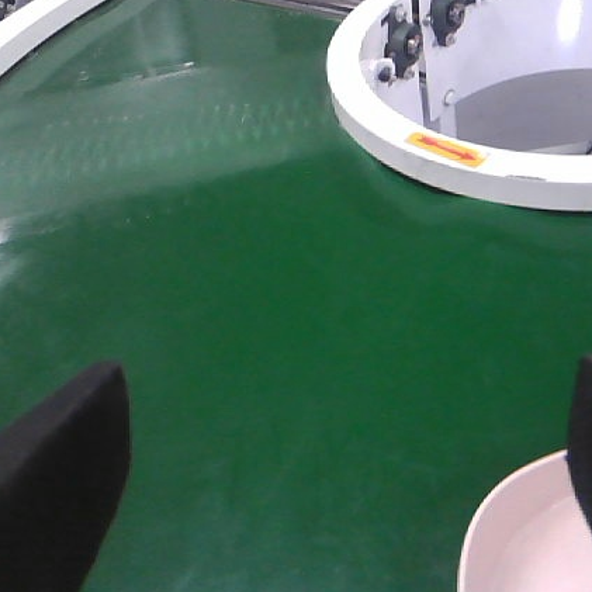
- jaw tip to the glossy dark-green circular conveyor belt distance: 17 inches
